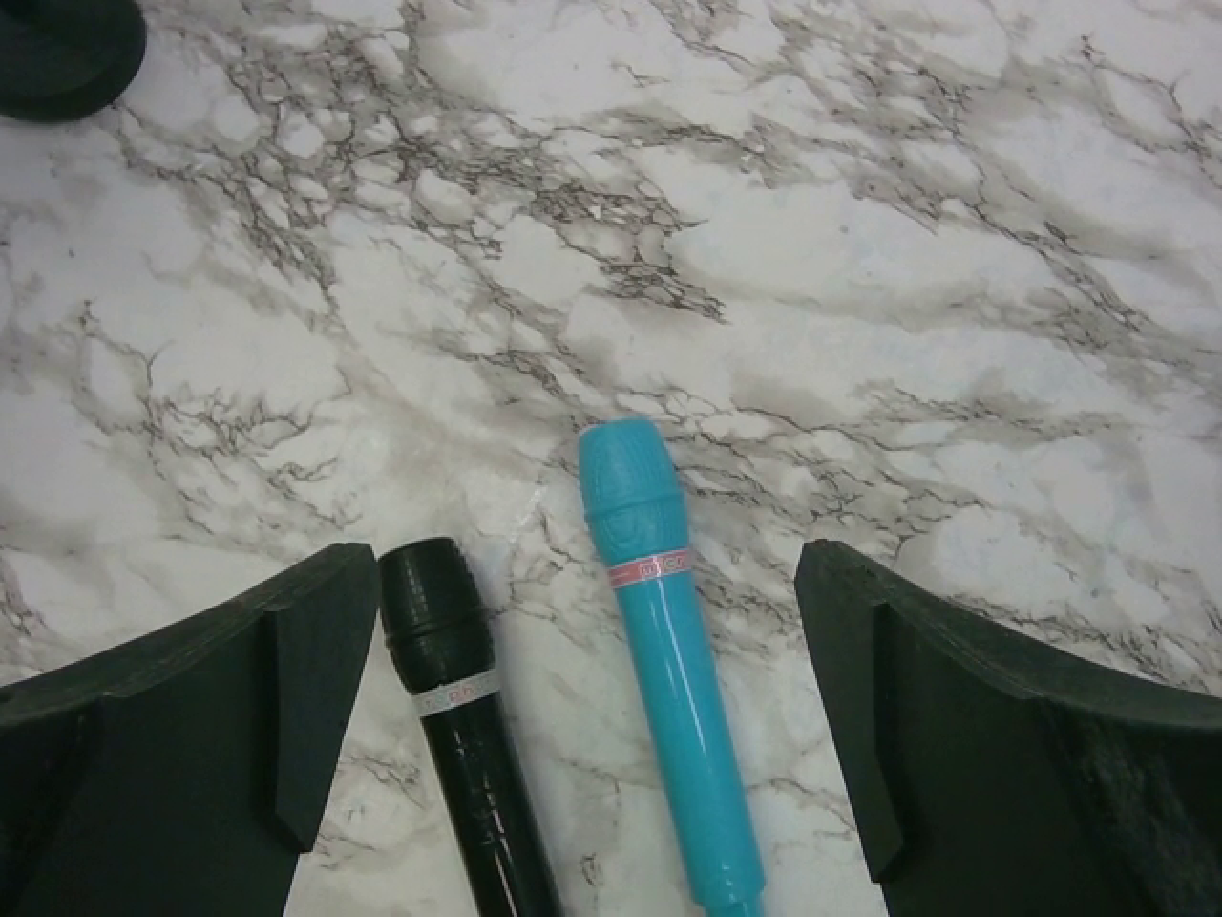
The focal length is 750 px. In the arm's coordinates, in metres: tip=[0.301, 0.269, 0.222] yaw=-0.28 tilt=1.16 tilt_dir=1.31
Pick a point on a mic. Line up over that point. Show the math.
Mic: at (631, 482)
Going straight down, the gripper lands at: (621, 625)
Offset right in the image ≈ 0.005 m
Offset up in the image ≈ 0.058 m
Image right, in the arm's axes = (cos(yaw), sin(yaw)) = (cos(-0.28), sin(-0.28)) = (0.961, -0.276)
Image up, in the arm's axes = (-sin(yaw), cos(yaw)) = (0.276, 0.961)
Move = offset right × image right + offset up × image up = 0.005 × (0.961, -0.276) + 0.058 × (0.276, 0.961) = (0.021, 0.054) m
New position = tip + move = (0.301, 0.269) + (0.021, 0.054) = (0.322, 0.323) m
Distance to move = √(0.021² + 0.054²) = 0.058 m
Lined up before moving (within 0.02 m)? 0.058 ≥ 0.02, so no
